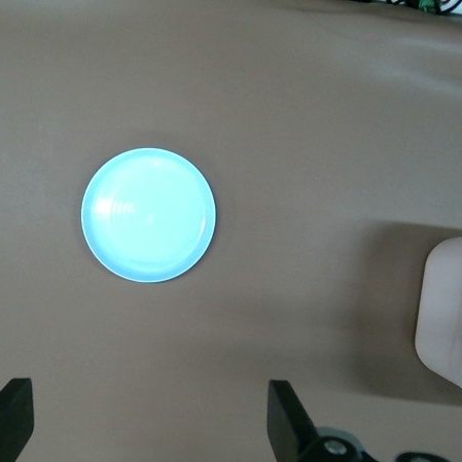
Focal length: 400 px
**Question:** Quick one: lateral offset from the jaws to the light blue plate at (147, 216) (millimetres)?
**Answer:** 29 to the left

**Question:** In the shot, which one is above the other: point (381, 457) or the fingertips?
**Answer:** the fingertips

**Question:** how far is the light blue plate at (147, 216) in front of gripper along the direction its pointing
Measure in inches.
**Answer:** 16.1

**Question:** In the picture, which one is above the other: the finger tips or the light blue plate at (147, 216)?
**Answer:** the light blue plate at (147, 216)

